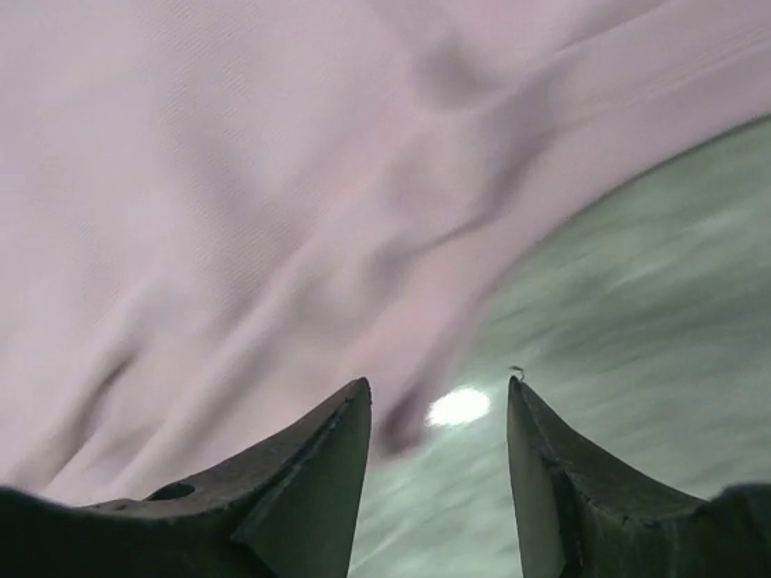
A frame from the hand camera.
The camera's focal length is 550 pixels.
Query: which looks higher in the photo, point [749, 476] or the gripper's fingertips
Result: the gripper's fingertips
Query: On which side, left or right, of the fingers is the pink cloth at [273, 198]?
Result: left
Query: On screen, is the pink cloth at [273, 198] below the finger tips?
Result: no
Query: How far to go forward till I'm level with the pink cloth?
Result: approximately 9.6 centimeters
